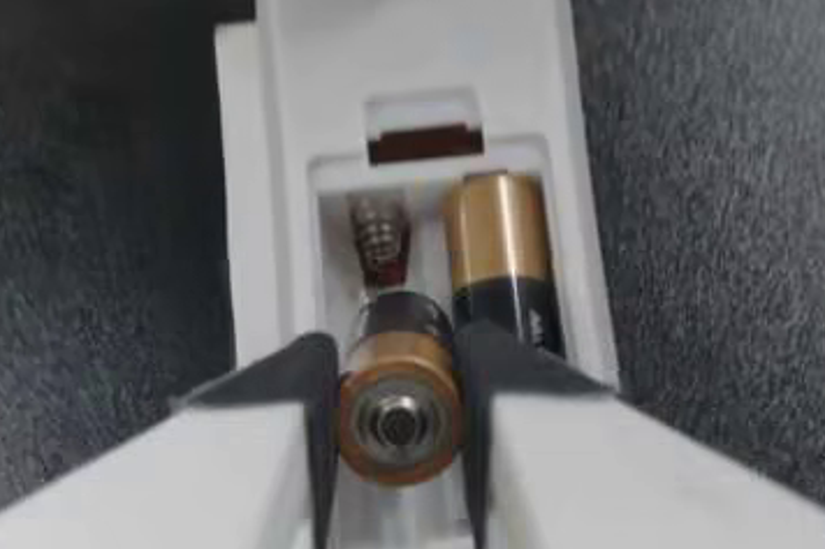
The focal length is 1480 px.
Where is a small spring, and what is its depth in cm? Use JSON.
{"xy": [381, 221], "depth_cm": 20.1}
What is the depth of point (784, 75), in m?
0.23
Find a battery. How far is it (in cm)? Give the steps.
Position in the image: (494, 209)
Endpoints: (453, 273), (550, 261)
Size in the image = sqrt((550 - 453)^2 + (273 - 261)^2) = 98 px
True size: about 1.3 cm
Depth = focal length * true size / size in the image = 1480 * 1.3 / 98 = 19.6 cm
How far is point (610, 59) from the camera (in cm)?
23.0
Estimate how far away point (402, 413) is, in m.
0.13
